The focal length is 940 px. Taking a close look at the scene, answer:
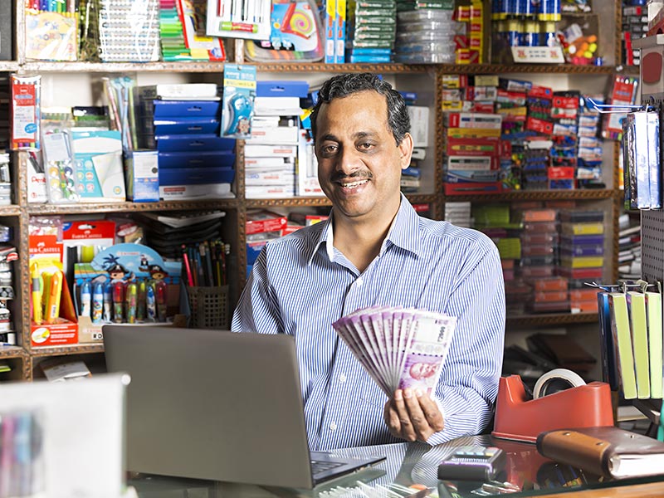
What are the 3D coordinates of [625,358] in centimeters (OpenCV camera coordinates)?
(66, 25, 212)

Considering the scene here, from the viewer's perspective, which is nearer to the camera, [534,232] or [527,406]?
[527,406]

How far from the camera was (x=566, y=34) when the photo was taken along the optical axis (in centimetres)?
418

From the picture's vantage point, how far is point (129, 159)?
3.52 m

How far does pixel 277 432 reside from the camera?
1576 mm

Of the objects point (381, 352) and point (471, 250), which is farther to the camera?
point (471, 250)

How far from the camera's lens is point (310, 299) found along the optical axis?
2382 millimetres

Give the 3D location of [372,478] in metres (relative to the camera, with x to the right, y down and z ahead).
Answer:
(0.08, 0.43, 1.77)

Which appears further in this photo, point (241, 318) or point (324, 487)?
point (241, 318)

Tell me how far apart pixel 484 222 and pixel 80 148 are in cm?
174

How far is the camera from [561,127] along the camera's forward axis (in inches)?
162

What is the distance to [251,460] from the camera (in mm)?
1598

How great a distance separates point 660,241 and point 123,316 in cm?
210

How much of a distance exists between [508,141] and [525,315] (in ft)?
2.49

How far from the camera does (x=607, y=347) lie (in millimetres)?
2156

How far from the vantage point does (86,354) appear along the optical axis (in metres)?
3.77

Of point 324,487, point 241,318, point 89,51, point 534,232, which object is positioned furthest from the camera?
point 534,232

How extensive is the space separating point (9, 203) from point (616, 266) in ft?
8.46

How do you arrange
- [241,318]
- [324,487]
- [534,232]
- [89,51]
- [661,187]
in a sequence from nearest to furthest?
1. [324,487]
2. [661,187]
3. [241,318]
4. [89,51]
5. [534,232]

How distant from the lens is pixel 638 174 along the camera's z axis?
2134mm

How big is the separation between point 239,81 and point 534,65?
4.24 feet

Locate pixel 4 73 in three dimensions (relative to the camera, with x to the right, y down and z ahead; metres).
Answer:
(-1.20, -0.65, 3.43)

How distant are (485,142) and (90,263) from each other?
1719 millimetres
